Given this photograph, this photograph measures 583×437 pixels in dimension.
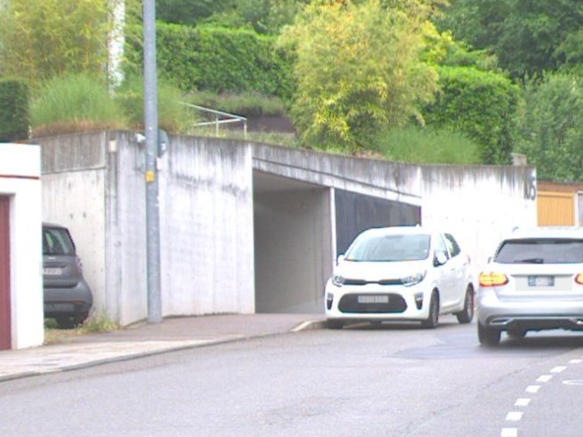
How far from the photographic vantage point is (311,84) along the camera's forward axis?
69230 millimetres

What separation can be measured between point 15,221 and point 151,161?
14.8ft

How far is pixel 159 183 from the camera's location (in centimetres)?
4440

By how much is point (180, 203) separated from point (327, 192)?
1149 cm

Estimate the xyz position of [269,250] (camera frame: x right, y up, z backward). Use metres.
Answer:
(-0.36, -0.52, -49.98)

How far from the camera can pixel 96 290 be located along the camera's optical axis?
142ft

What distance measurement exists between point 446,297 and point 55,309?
6.54 m

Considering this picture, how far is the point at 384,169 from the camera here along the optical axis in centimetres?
5663

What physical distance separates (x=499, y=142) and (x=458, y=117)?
1305 millimetres

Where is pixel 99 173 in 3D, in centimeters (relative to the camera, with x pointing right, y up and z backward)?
(-279, 64, -4457)

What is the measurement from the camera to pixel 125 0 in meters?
48.4

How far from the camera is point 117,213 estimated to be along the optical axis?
44.3 metres

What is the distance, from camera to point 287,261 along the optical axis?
5630 centimetres

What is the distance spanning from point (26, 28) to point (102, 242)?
5566mm

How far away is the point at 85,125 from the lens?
150ft

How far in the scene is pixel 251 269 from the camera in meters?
49.0

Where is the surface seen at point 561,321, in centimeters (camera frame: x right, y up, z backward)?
(321, -122, -3614)

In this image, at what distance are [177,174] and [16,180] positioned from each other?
196 inches
